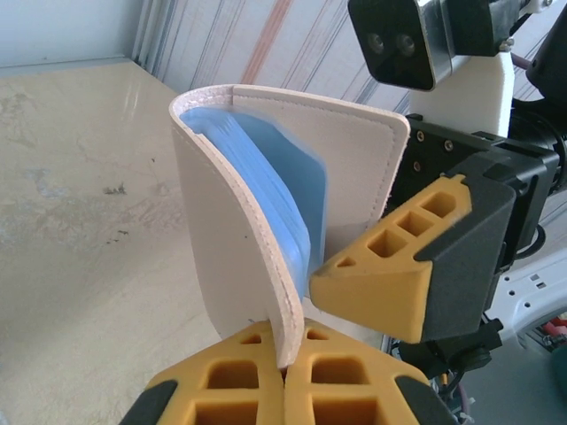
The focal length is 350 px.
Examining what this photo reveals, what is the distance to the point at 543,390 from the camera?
612 mm

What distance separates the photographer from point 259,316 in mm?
92

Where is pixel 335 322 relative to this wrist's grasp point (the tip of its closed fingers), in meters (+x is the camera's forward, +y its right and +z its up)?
(0.403, 0.079, -0.128)

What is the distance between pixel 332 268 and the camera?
0.117 metres

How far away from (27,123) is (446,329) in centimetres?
57.5

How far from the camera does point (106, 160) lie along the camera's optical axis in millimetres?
506

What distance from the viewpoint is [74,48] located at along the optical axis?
718 millimetres

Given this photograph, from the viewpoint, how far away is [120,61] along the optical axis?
0.728 meters

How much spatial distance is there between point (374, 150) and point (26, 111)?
572 mm

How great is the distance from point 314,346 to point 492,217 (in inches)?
2.86

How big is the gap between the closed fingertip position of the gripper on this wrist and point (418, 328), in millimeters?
50

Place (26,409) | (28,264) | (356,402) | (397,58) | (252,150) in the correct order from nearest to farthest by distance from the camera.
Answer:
1. (356,402)
2. (252,150)
3. (397,58)
4. (26,409)
5. (28,264)

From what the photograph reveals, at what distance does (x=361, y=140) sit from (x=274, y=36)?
66.2 centimetres

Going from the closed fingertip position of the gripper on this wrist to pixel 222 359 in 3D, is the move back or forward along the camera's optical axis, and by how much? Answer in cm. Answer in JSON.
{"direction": "back", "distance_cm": 2.3}

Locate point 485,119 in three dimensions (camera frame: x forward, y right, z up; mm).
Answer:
(150, 91, 40)

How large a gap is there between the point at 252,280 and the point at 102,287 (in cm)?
34.7

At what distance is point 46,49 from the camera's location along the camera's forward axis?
2.185 ft

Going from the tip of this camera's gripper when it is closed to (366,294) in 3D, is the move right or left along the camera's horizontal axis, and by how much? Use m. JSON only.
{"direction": "right", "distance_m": 0.028}

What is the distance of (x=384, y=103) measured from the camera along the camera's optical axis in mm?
660

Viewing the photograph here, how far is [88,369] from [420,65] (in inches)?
13.94

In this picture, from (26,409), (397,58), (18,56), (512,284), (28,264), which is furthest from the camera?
(18,56)

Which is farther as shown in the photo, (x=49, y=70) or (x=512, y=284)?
(x=49, y=70)

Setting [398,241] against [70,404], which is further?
[70,404]

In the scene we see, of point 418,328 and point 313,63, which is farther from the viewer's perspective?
point 313,63

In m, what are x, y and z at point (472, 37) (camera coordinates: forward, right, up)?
(0.129, 0.073, 0.065)

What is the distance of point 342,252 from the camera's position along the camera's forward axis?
0.395 feet

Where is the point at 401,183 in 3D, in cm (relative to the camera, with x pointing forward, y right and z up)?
(17.8, 6.3, 1.4)
